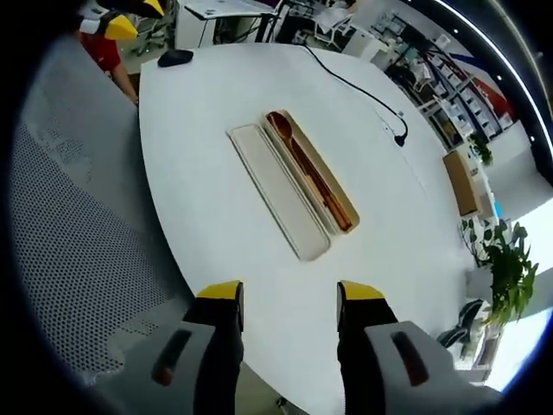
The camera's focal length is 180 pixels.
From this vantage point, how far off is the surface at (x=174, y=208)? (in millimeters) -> It's about 212 mm away.
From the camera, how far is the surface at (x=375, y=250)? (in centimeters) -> Its depth is about 28.8 cm.
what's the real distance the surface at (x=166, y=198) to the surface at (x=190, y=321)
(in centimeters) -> Close to 20.2 cm.
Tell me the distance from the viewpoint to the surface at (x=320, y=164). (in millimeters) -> Approximately 287 mm.
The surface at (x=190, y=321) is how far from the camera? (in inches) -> Maybe 2.4 in.
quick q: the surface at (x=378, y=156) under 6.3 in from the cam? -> no
